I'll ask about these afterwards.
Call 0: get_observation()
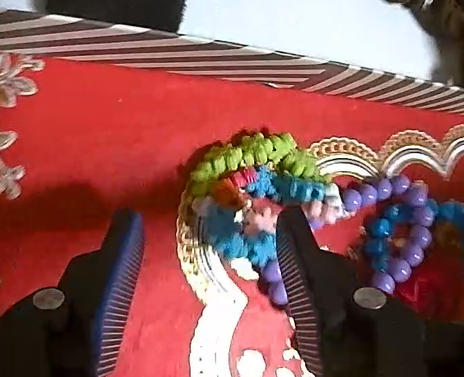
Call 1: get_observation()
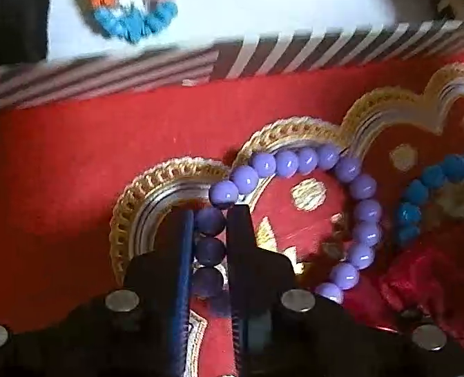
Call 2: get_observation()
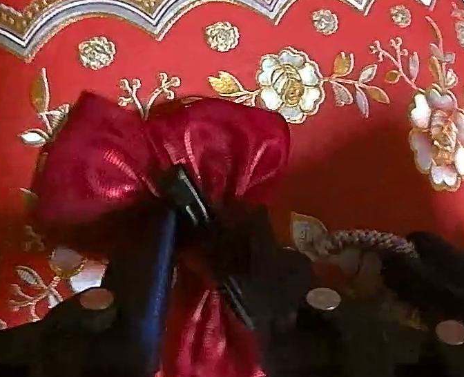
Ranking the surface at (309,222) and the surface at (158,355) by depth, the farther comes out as the surface at (309,222).
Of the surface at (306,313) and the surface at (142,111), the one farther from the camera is the surface at (142,111).
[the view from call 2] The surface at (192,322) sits 0.126 m from the camera.
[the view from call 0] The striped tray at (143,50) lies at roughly 0.133 m from the camera.
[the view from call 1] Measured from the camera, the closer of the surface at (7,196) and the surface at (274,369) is the surface at (274,369).
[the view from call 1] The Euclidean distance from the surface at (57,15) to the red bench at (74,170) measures 0.063 m.
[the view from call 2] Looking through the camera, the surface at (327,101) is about 0.159 m away.
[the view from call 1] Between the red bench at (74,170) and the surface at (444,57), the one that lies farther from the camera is the surface at (444,57).
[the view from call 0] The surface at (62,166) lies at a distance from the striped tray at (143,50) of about 0.049 m.
